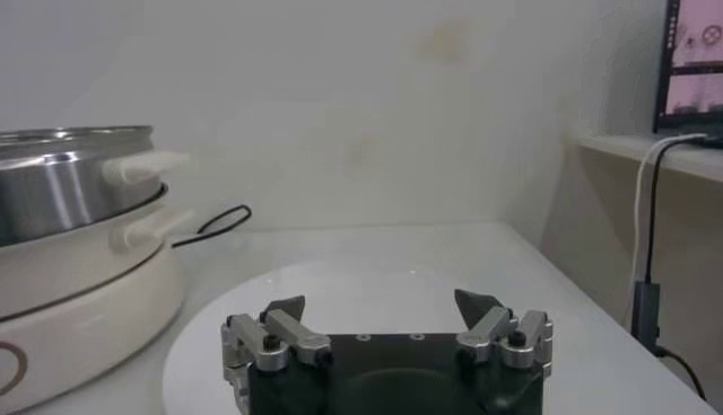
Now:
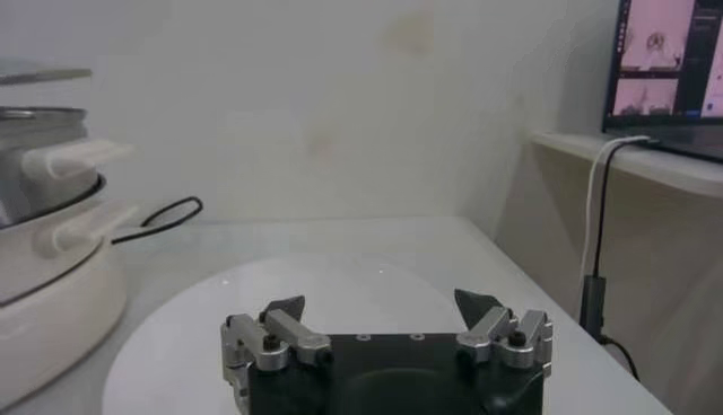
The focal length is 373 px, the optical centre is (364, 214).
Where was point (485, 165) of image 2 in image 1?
[526, 170]
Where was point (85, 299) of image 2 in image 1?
[149, 292]
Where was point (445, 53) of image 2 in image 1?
[483, 60]
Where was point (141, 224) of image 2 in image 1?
[198, 231]
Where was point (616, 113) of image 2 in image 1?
[669, 112]
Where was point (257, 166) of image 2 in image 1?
[300, 175]
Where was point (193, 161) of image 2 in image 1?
[243, 172]
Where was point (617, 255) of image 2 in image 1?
[676, 263]
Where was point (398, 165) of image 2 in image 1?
[437, 171]
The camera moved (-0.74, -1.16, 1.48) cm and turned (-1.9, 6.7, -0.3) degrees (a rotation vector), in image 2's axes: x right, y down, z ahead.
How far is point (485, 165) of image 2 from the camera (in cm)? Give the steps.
Same point in image 1: (526, 170)
Lens distortion: small
Without the rotation = (526, 170) rotated by (1.9, -6.7, 0.3) degrees = (477, 160)
Disparity in x = 477 - 485 = -8 px, too small to triangulate
Depth ≈ 69.9 cm
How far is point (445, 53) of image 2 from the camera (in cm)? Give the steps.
Same point in image 1: (483, 60)
Lens distortion: small
Without the rotation = (483, 60) rotated by (1.9, -6.7, 0.3) degrees = (439, 51)
Disparity in x = 439 - 445 = -6 px, too small to triangulate
Depth ≈ 62.4 cm
